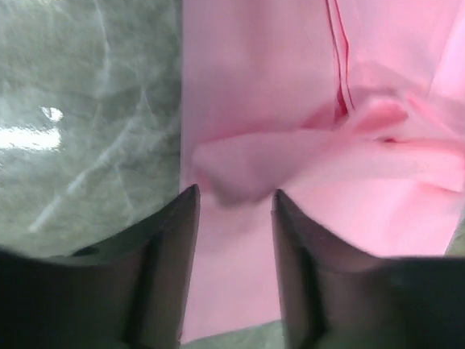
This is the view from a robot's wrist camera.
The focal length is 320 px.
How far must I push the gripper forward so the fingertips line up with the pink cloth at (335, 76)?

Roughly 81 millimeters

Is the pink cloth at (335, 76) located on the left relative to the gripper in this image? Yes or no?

No

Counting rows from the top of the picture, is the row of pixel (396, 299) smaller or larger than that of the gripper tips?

Larger

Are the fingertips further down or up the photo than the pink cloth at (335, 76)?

Down

